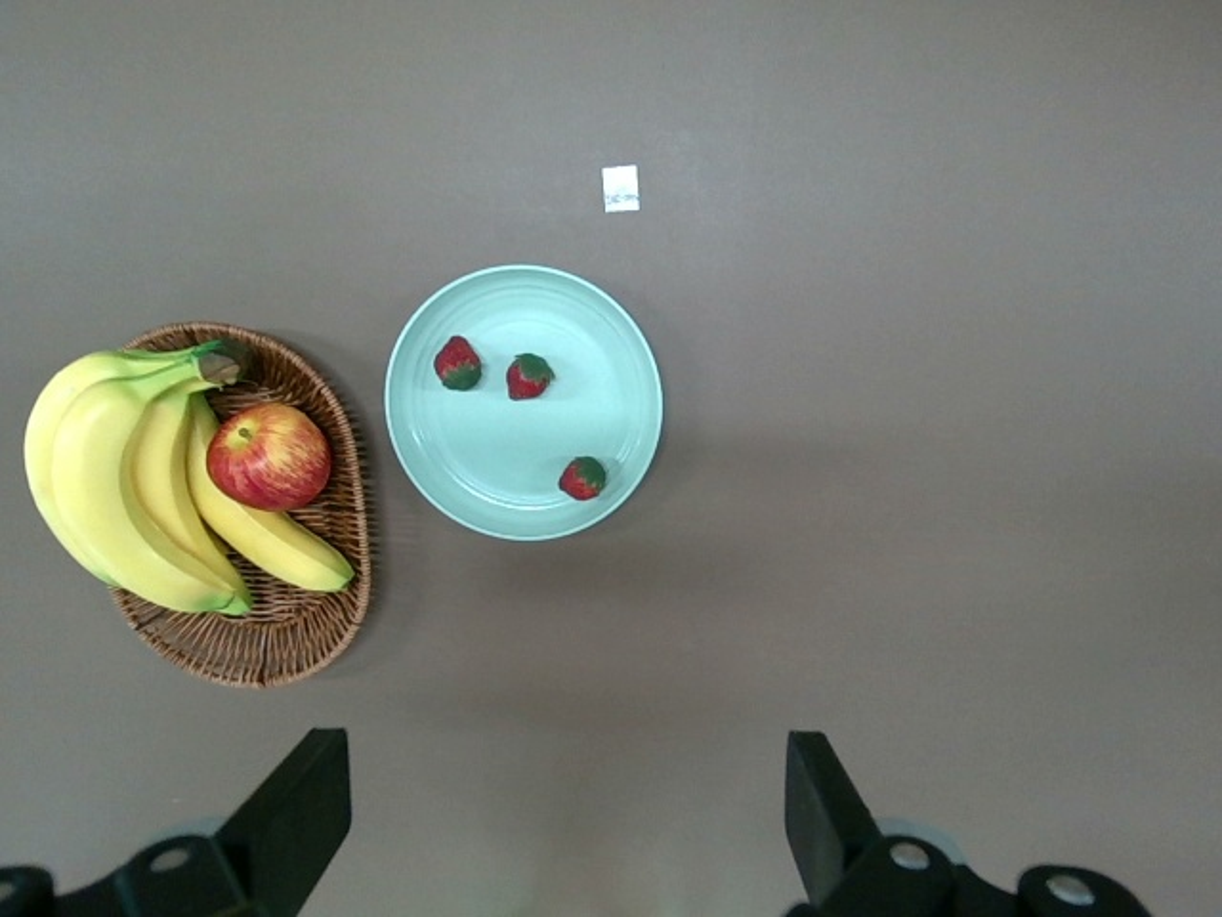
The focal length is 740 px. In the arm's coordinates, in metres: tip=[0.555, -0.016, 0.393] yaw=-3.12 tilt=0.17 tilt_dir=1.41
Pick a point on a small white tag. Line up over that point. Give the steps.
Small white tag: pixel (621, 195)
Going straight down, the gripper lands at: (618, 413)
Gap right in the image ~ 0.004 m
Gap up in the image ~ 0.153 m
Image right, in the arm's axes = (cos(yaw), sin(yaw)) = (cos(-3.12), sin(-3.12)) = (-1.000, -0.022)
Image up, in the arm's axes = (-sin(yaw), cos(yaw)) = (0.022, -1.000)
Move = gap right * image right + gap up * image up = 0.004 * (-1.000, -0.022) + 0.153 * (0.022, -1.000) = (-0.001, -0.153) m
Target = tip + move = (0.555, -0.016) + (-0.001, -0.153) = (0.554, -0.169) m
Distance to move = sqrt((-0.001)**2 + (-0.153)**2) = 0.153 m
Lined up before moving (within 0.02 m)? 0.153 >= 0.02, so no
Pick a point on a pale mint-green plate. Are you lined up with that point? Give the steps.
Pale mint-green plate: pixel (482, 453)
Going straight down, the gripper lands at: (618, 413)
Gap right in the image ~ -0.104 m
Gap up in the image ~ -0.029 m
Image right, in the arm's axes = (cos(yaw), sin(yaw)) = (cos(-3.12), sin(-3.12)) = (-1.000, -0.022)
Image up, in the arm's axes = (-sin(yaw), cos(yaw)) = (0.022, -1.000)
Move = gap right * image right + gap up * image up = -0.104 * (-1.000, -0.022) + (-0.029) * (0.022, -1.000) = (0.103, 0.031) m
Target = tip + move = (0.555, -0.016) + (0.103, 0.031) = (0.658, 0.015) m
Distance to move = sqrt(0.103**2 + 0.031**2) = 0.108 m
Lined up (within 0.02 m)? 0.108 >= 0.02, so no
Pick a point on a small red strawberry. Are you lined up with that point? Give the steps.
Small red strawberry: pixel (527, 377)
Going straight down, the gripper lands at: (618, 413)
Gap right in the image ~ -0.061 m
Gap up in the image ~ 0.032 m
Image right, in the arm's axes = (cos(yaw), sin(yaw)) = (cos(-3.12), sin(-3.12)) = (-1.000, -0.022)
Image up, in the arm's axes = (-sin(yaw), cos(yaw)) = (0.022, -1.000)
Move = gap right * image right + gap up * image up = -0.061 * (-1.000, -0.022) + 0.032 * (0.022, -1.000) = (0.062, -0.031) m
Target = tip + move = (0.555, -0.016) + (0.062, -0.031) = (0.617, -0.047) m
Distance to move = sqrt(0.062**2 + (-0.031)**2) = 0.069 m
Lined up (within 0.02 m)? 0.069 >= 0.02, so no
